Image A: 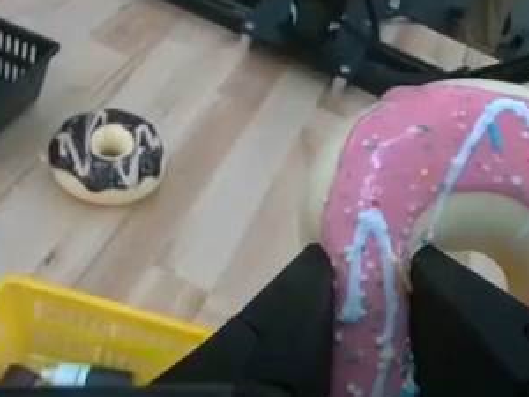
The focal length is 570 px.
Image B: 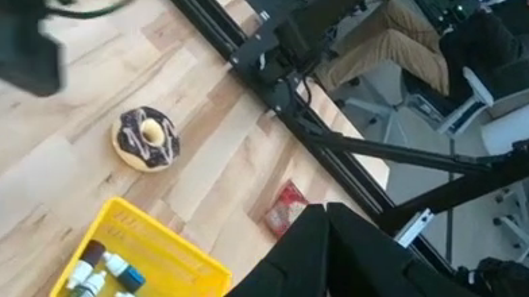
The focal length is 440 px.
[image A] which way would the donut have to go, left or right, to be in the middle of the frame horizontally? right
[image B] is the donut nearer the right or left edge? left
